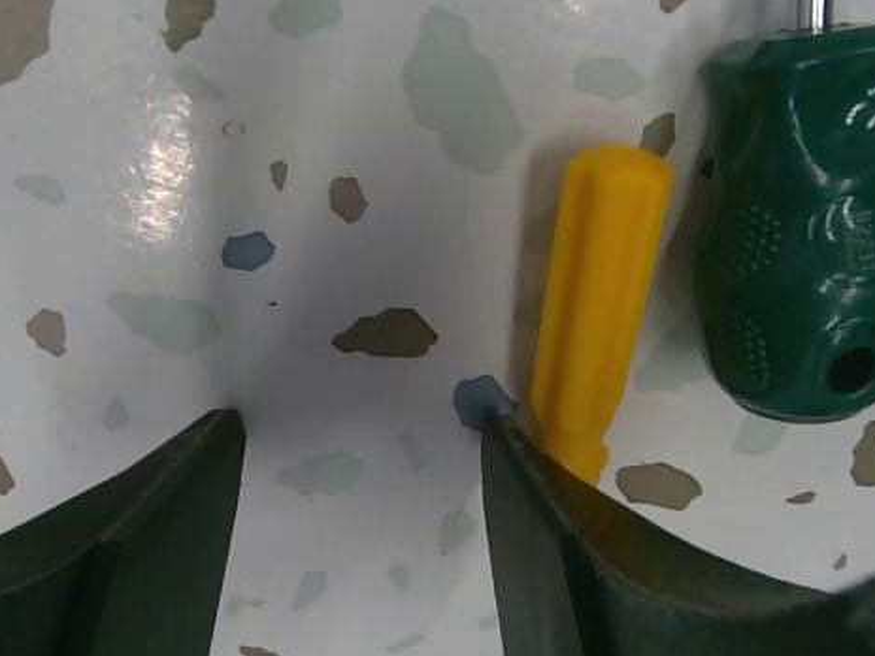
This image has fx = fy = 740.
Between the stubby green screwdriver at column 813, row 225 and the yellow screwdriver at column 600, row 300, my fingertips are closest to the yellow screwdriver.
